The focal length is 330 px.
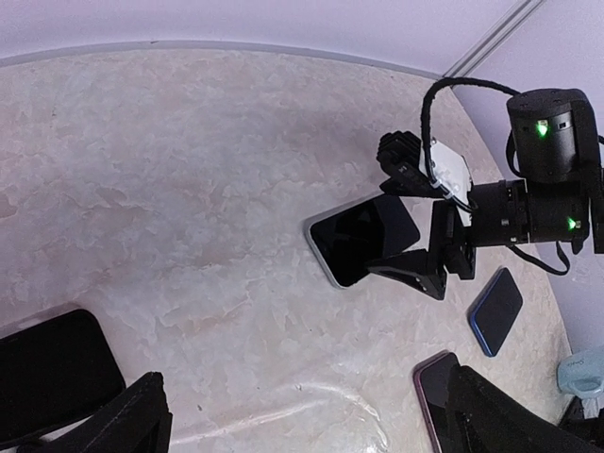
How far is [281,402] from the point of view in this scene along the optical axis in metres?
0.249

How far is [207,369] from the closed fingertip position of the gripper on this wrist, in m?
0.172

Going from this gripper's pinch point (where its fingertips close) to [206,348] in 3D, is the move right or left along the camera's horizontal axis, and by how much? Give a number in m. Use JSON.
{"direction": "left", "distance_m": 0.077}

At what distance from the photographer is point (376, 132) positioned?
445 mm

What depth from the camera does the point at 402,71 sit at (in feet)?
1.992

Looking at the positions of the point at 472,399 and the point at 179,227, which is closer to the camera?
the point at 472,399

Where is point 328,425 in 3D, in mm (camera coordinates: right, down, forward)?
(23, 173, 256)

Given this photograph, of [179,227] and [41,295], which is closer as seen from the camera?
[41,295]

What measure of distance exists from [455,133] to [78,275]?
60.6cm

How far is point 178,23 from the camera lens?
0.363m

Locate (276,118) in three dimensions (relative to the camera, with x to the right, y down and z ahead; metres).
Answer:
(-0.030, -0.127, 0.375)

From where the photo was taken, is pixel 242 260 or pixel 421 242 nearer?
pixel 242 260

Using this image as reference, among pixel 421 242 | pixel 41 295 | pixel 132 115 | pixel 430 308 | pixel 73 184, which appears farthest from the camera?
pixel 421 242

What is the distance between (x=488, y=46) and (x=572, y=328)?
655mm

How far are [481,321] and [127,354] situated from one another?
0.398 meters

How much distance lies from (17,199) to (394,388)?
39.4 cm

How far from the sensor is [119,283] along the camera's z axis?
23.4 cm

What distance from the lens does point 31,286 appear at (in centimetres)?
19.8

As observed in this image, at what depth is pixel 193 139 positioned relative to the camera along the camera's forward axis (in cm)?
31.6

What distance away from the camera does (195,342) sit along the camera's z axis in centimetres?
24.2

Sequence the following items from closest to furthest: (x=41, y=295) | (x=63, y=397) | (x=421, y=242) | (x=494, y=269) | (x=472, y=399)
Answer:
(x=472, y=399), (x=63, y=397), (x=41, y=295), (x=421, y=242), (x=494, y=269)

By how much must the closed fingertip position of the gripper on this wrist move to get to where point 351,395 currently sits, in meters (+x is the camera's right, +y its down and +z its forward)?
(0.043, 0.103, 0.182)

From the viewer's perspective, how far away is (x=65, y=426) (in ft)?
0.550

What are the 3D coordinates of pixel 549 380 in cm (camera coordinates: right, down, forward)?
(42.0, 26.2, 41.6)

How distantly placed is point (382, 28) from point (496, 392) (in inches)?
23.24

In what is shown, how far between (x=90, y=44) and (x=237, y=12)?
0.667ft

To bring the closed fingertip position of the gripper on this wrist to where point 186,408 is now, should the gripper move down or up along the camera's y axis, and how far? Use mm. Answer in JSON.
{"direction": "down", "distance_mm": 87}
